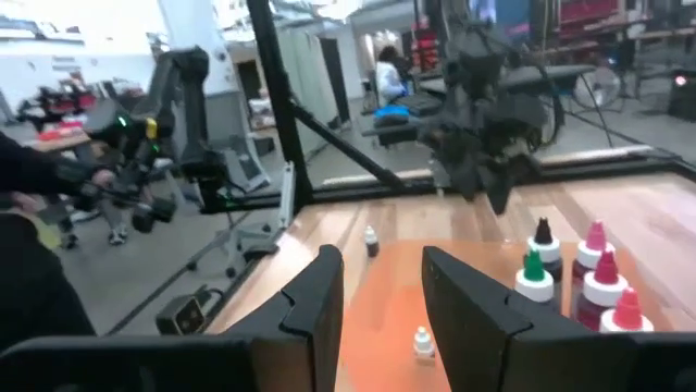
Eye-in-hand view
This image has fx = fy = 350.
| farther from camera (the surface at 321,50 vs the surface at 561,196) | surface at 321,50 |
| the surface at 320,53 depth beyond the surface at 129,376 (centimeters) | 458 |
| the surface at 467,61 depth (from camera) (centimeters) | 45 |
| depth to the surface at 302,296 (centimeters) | 7 |
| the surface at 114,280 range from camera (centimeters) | 246 |
